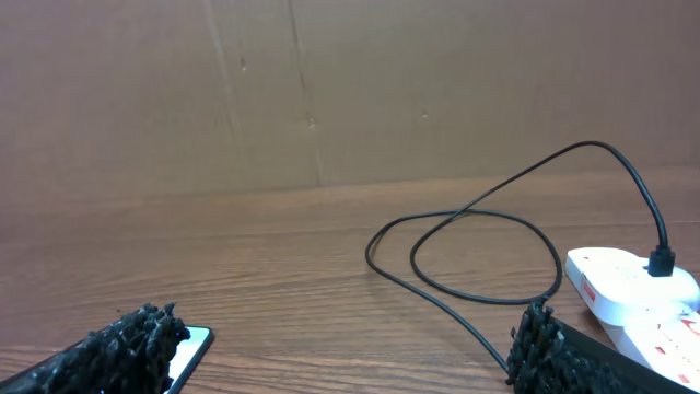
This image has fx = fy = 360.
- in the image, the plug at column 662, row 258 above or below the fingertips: above
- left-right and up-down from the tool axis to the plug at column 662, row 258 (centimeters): 23.2 to the right / 8.0 down
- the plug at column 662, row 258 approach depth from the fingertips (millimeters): 147
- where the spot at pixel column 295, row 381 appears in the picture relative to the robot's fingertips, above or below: below
